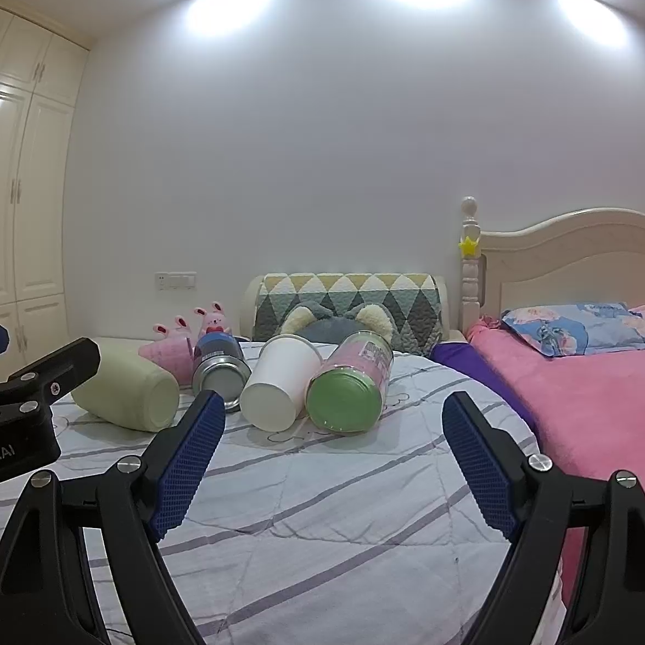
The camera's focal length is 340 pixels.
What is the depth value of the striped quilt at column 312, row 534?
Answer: 16.1 centimeters
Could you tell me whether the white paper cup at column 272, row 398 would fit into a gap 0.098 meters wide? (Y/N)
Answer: Y
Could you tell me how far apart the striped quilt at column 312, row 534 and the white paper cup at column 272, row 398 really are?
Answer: 13.8 centimeters
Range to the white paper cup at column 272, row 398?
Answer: 28.3 centimeters
